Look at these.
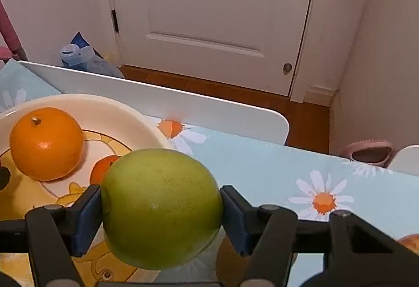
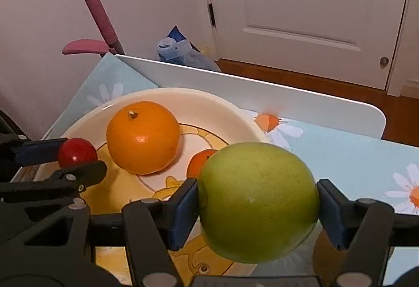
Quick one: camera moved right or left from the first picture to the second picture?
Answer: left
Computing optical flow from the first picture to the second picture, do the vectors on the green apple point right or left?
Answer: right
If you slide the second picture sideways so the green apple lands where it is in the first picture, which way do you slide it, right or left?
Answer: left
